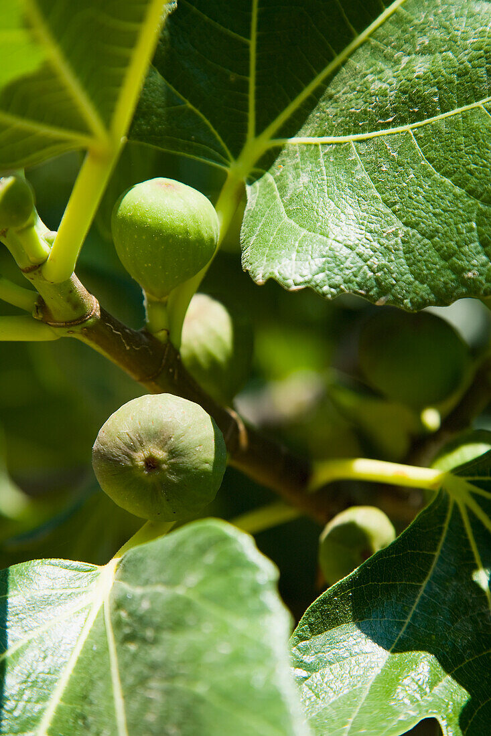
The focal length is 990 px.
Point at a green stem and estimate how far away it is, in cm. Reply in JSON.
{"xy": [193, 284], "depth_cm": 29.4}
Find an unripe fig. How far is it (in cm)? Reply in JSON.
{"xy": [160, 457], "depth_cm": 25.0}
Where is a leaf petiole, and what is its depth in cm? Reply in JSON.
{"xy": [80, 213], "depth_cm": 24.6}
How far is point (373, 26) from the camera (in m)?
0.293
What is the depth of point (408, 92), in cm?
29.2
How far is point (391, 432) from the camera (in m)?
0.394
